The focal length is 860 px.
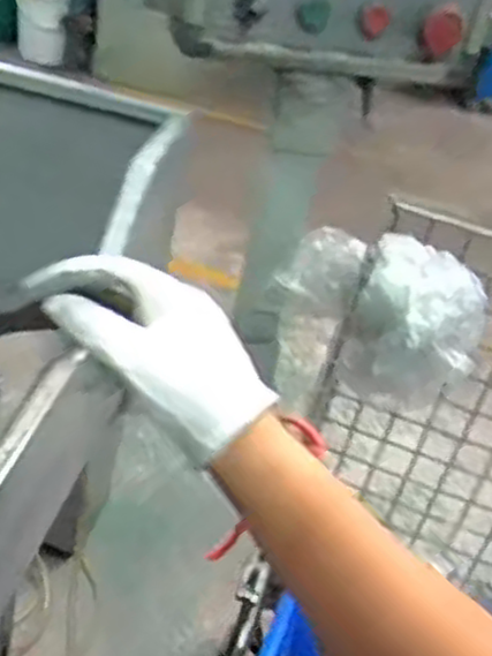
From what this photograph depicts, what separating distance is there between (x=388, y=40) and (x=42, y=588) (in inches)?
43.33

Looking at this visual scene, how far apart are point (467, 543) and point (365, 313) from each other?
639mm

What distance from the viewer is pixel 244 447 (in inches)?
16.64

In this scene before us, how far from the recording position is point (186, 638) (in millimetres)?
1455

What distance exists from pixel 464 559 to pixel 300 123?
32.44 inches

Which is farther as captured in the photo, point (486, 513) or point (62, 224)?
point (486, 513)

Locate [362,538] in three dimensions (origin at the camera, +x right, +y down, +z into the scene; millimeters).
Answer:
(58, 105, 429)

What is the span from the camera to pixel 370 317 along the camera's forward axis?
0.984 m

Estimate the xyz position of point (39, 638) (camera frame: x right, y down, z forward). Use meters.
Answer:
(-0.380, 0.572, 1.518)

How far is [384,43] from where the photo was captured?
93.1 cm

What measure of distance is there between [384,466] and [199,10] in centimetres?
81.1

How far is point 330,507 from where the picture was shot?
16.89 inches

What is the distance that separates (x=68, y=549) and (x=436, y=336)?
0.867 meters

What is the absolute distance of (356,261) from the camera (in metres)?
1.003

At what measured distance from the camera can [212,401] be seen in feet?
1.381

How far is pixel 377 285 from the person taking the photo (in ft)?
3.148

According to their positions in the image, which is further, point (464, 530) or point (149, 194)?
point (464, 530)

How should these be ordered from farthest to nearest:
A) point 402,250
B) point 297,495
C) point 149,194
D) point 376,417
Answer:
point 376,417, point 402,250, point 149,194, point 297,495

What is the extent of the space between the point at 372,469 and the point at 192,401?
1053 mm

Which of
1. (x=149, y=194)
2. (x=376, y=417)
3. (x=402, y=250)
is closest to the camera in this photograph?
(x=149, y=194)

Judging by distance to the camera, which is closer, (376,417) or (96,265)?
(96,265)

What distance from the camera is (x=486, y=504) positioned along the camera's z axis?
141.5cm

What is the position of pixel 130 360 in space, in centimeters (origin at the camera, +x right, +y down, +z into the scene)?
(-5.5, 1.6, 41.4)
